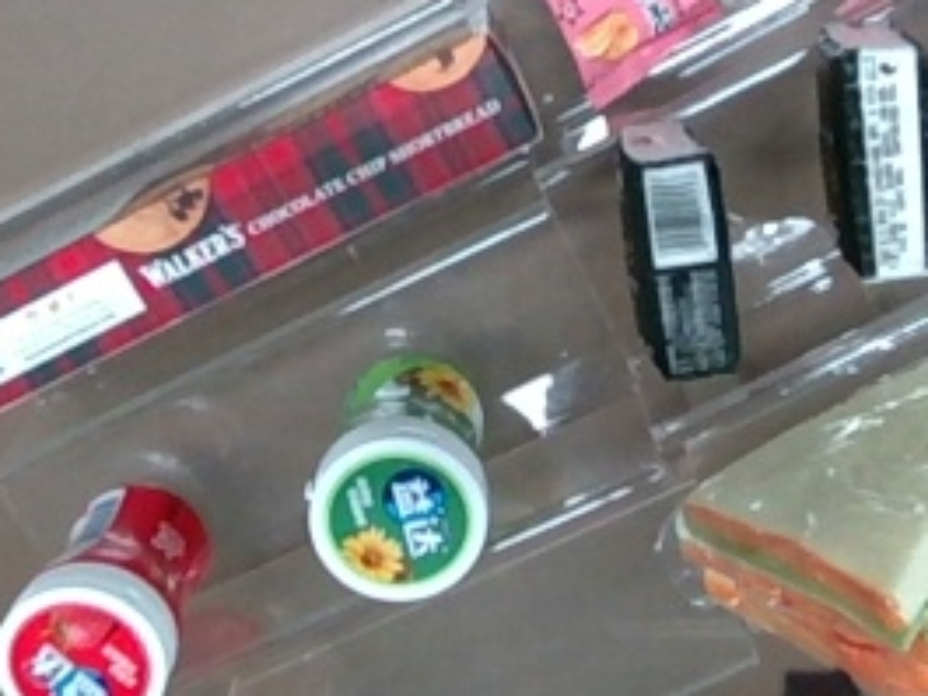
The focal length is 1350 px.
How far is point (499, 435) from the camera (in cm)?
56.7
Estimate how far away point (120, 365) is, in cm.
56.4
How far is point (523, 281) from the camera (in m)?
0.546
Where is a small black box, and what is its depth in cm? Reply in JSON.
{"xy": [674, 204], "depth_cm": 41.2}
